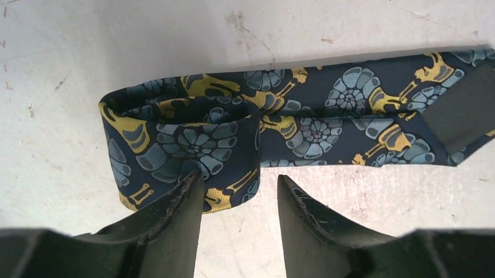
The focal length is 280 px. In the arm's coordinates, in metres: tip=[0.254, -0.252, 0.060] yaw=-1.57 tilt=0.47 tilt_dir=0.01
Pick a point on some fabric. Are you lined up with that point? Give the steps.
Fabric: pixel (412, 109)
Spot straight below the gripper: (239, 178)
Gap right in the picture ≈ 0.115 m
Gap up in the picture ≈ 0.027 m
Picture right, in the arm's axes = (cos(yaw), sin(yaw)) = (cos(-1.57), sin(-1.57)) = (0.001, -1.000)
Picture up, in the arm's axes = (-sin(yaw), cos(yaw)) = (1.000, 0.001)
Move = gap right × picture right + gap up × picture up = 0.115 × (0.001, -1.000) + 0.027 × (1.000, 0.001) = (0.027, -0.115) m
Target = tip + move = (0.254, -0.252) + (0.027, -0.115) = (0.281, -0.367) m
Distance to move = √(0.027² + (-0.115)²) = 0.118 m
Lined up (within 0.02 m)? 0.118 ≥ 0.02, so no
